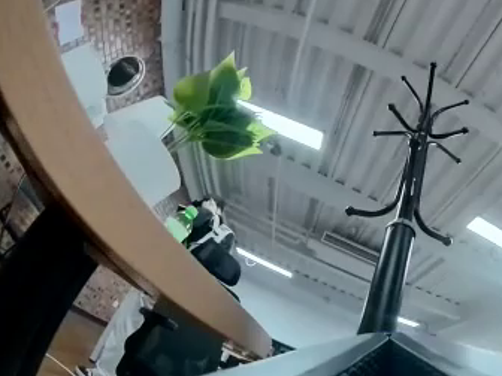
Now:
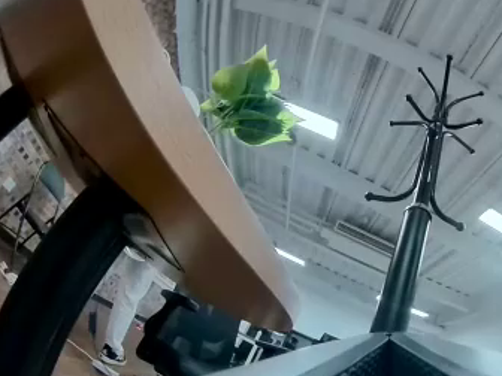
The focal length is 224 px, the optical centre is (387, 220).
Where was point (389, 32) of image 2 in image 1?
[374, 41]
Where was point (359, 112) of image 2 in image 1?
[344, 122]
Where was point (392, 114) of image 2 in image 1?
[376, 123]
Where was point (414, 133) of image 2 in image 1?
[400, 143]
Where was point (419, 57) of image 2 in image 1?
[403, 66]
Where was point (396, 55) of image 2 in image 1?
[381, 65]
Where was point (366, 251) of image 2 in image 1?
[355, 262]
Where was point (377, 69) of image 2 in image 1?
[362, 78]
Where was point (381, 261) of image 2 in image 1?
[369, 272]
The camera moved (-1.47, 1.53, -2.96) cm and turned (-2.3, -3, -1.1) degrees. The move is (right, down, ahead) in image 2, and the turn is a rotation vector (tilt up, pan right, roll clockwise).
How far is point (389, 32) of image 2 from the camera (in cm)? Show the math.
Match in image 1: (374, 41)
Lens distortion: too large to triangulate
Depth ≈ 168.8 cm
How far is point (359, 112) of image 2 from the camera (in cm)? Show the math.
Match in image 1: (344, 122)
Lens distortion: too large to triangulate
Depth ≈ 235.7 cm
